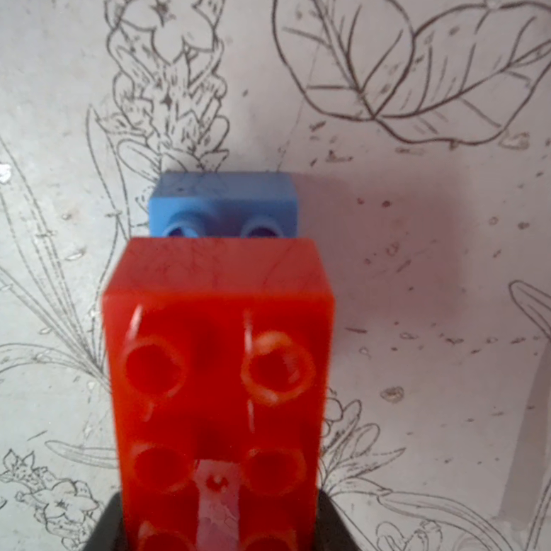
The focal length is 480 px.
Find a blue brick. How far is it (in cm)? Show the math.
Position in the image: (198, 205)
Endpoints: (149, 204), (297, 204)
Size in pixels = 297 - 149 = 148 px
True size ≈ 3.3 cm
Depth = focal length × true size / size in pixels = 480 × 3.3 / 148 = 10.7 cm
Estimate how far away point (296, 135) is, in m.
0.112
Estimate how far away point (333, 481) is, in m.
0.152
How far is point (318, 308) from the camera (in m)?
0.063
